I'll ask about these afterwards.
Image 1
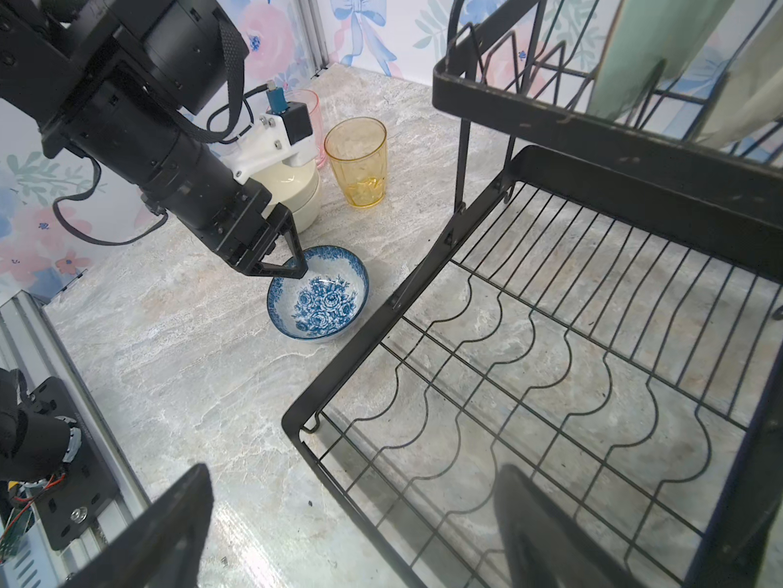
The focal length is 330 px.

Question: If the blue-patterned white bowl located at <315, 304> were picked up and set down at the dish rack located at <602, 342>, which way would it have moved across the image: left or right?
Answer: right

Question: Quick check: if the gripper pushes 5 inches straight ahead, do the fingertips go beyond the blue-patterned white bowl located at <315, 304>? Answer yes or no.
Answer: No

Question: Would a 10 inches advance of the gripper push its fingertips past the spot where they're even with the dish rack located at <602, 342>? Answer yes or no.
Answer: Yes

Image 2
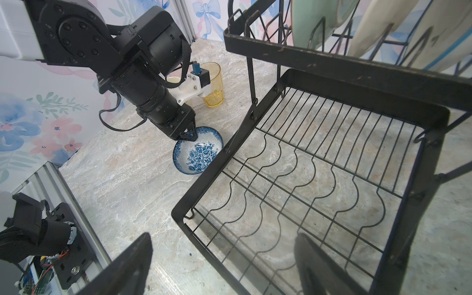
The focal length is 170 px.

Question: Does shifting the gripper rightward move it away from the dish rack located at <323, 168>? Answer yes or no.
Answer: No

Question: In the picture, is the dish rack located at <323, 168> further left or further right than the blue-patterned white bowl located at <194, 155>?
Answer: right

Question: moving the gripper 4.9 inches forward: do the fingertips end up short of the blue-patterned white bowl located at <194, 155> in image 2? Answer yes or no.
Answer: Yes

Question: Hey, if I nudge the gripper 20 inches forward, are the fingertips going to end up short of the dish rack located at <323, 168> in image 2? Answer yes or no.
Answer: No

